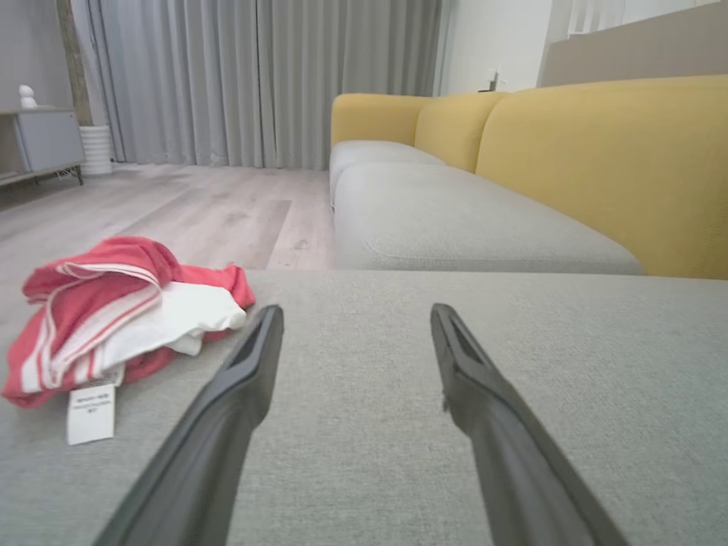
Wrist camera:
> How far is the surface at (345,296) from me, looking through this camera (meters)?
0.391 meters
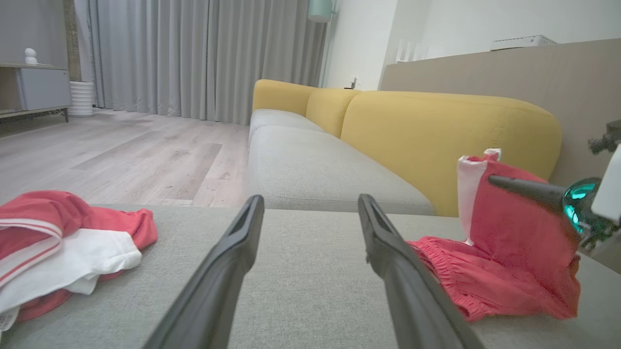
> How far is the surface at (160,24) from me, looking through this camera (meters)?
2.953 meters
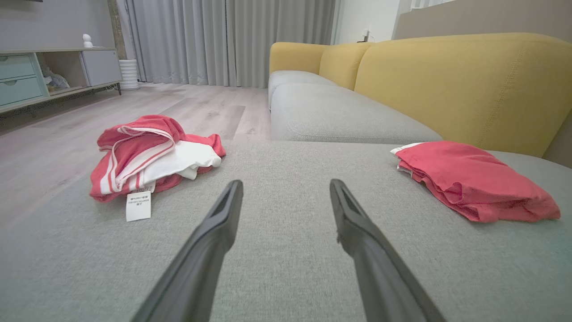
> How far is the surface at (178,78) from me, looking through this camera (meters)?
3.514 meters
